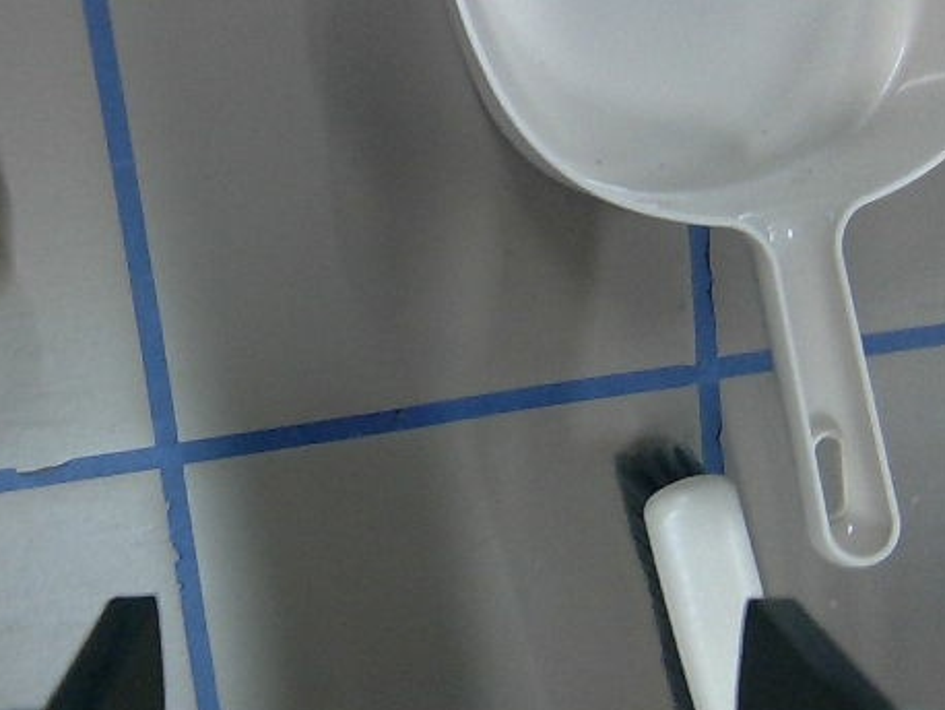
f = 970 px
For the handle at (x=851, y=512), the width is 3.2 cm.
